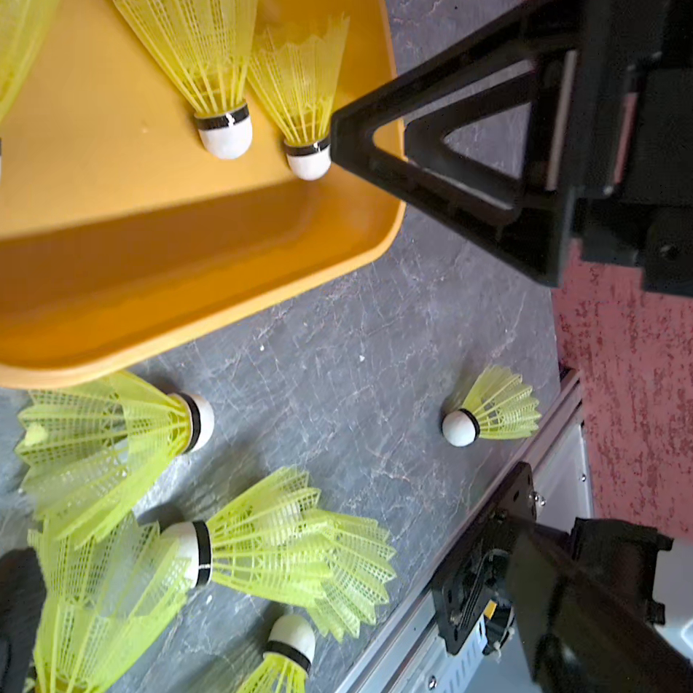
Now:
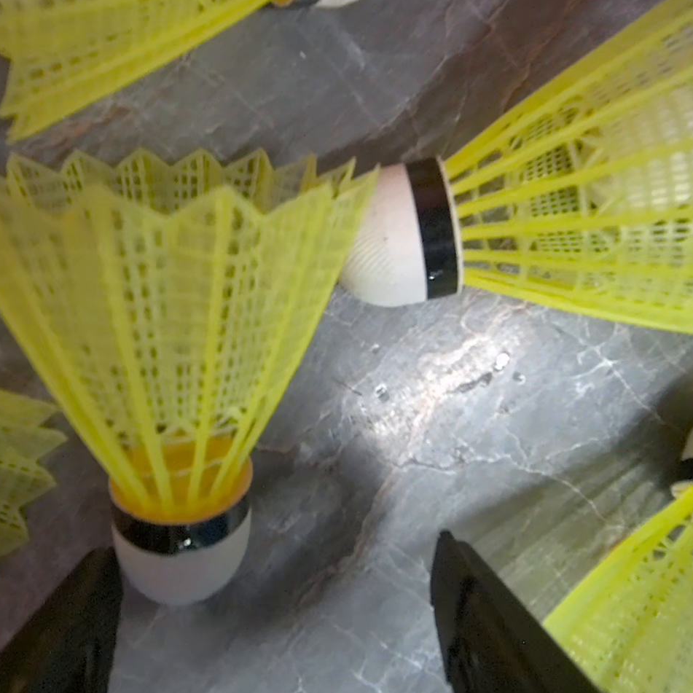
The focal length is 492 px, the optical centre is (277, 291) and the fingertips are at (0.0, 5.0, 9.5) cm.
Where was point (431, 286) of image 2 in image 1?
[197, 582]
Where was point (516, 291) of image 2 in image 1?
[228, 582]
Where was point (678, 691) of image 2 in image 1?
out of view
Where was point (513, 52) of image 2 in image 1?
[237, 456]
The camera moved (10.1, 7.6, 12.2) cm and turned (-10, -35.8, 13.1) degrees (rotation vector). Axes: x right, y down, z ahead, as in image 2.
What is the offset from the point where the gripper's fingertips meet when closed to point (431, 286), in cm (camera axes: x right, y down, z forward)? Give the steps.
Match in image 1: (197, 582)
Lens distortion: small, but non-square pixels can throw off triangulation
Depth by eye ≈ 9.1 cm
Right of the camera = (x - centre x) · depth / focal length = (431 - 277) · 9.1 / 492 = 2.8 cm
Down from the camera = (y - centre y) · depth / focal length = (286 - 291) · 9.1 / 492 = -0.1 cm
From the fingertips = (right, down, depth) - fingertips = (2.8, -0.1, 9.1) - (0.0, 5.0, 9.5) = (2.8, -5.1, -0.4) cm
Between the fingers? no
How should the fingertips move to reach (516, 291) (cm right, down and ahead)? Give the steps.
Match in image 1: (228, 582)
Lens distortion: small, but non-square pixels can throw off triangulation
Depth by eye ≈ 9.2 cm
Right of the camera = (x - centre x) · depth / focal length = (516 - 277) · 9.2 / 492 = 4.5 cm
Down from the camera = (y - centre y) · depth / focal length = (291 - 291) · 9.2 / 492 = 0.0 cm
From the fingertips = (right, down, depth) - fingertips = (4.5, 0.0, 9.2) - (0.0, 5.0, 9.5) = (4.5, -5.0, -0.3) cm
Between the fingers? no
